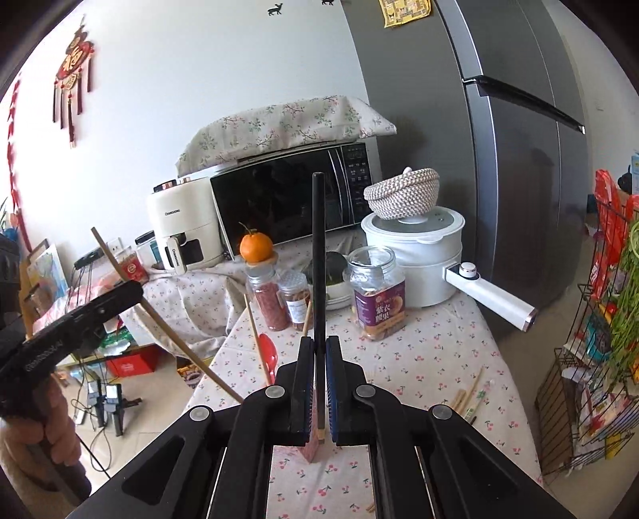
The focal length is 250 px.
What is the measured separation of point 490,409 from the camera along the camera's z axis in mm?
267

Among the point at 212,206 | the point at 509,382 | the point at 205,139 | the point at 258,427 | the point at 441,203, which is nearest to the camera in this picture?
the point at 258,427

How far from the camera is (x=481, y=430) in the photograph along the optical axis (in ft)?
0.805

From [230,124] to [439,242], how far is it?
1.840 ft

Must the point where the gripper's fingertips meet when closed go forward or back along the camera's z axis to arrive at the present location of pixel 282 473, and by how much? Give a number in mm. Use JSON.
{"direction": "forward", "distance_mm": 133}

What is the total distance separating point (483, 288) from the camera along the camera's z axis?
36.5 cm

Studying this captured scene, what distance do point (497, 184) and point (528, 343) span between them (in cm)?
60.8

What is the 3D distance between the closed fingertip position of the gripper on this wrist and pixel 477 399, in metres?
0.325

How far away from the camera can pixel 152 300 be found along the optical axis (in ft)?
2.220

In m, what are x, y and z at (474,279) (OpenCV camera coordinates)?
(0.280, -0.003, 0.388)

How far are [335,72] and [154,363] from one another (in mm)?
1525

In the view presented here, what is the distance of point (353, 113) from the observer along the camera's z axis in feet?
1.793

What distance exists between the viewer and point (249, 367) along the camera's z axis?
1.510ft

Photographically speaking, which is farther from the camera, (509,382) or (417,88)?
(417,88)

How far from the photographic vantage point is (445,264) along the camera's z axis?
0.443m

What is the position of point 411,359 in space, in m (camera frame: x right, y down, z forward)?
(0.161, 0.142, 0.405)

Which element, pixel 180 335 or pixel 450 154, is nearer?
pixel 450 154

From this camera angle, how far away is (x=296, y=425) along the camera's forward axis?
0.224 feet

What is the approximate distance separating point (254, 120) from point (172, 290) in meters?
0.559

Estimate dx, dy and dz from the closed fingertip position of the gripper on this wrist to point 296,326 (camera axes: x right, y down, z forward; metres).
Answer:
(-0.055, 0.064, 0.404)

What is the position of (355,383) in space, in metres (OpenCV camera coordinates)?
(0.013, 0.039, 0.088)

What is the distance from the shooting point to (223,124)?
497mm

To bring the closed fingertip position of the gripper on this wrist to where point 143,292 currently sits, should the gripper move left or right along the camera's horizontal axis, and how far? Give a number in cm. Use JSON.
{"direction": "left", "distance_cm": 13.5}

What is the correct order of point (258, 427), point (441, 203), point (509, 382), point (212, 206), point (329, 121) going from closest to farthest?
point (258, 427), point (509, 382), point (329, 121), point (441, 203), point (212, 206)

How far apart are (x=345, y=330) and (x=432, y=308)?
201 mm

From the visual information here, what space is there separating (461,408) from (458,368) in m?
0.085
